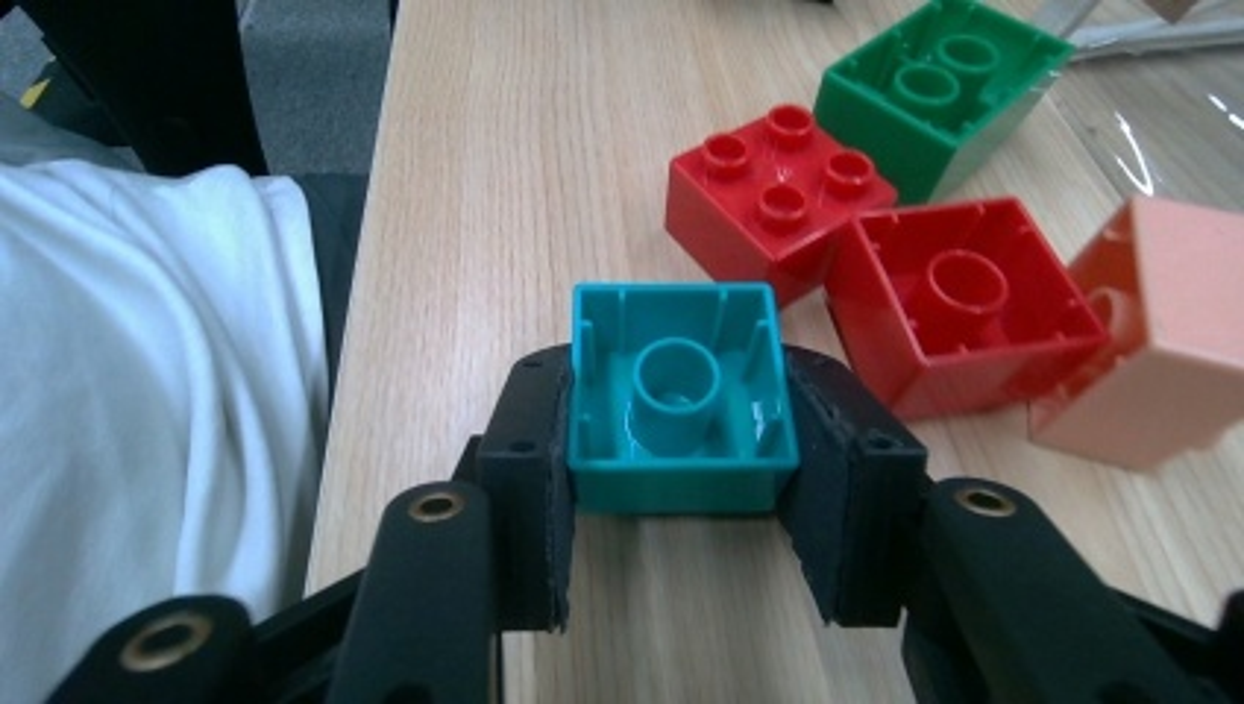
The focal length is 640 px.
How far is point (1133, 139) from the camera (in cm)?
15.5
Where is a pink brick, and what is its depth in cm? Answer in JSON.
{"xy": [1160, 332], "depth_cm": 8.7}
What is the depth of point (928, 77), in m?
0.13
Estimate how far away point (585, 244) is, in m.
0.14
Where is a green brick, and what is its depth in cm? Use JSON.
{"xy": [940, 92], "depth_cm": 13.2}
